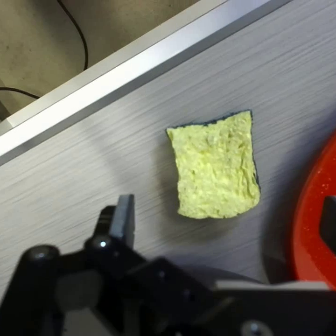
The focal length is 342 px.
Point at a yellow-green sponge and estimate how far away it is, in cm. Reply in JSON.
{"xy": [217, 169], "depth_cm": 21.6}
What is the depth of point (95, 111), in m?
0.217
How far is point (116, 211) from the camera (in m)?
0.139
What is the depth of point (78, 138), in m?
0.224
